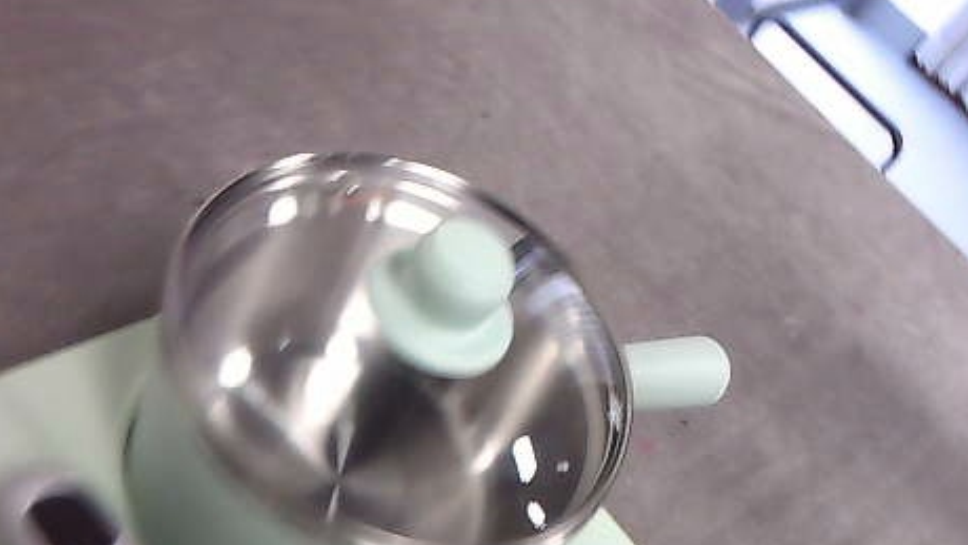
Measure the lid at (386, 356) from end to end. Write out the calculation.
Actual size ≈ 15.4 cm
Edge pixels: (194, 222), (596, 503)
Size in the image = √((596 - 194)² + (503 - 222)²) = 490 px
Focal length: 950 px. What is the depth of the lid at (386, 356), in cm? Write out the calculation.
Depth = focal length × actual size / size in the image = 950 × 15.4 / 490 = 29.9 cm
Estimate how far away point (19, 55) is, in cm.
49.4
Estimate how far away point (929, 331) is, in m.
0.741
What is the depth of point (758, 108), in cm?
82.6
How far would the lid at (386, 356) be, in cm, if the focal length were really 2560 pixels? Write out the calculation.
Depth = focal length × actual size / size in the image = 2560 × 15.4 / 490 = 80.5 cm
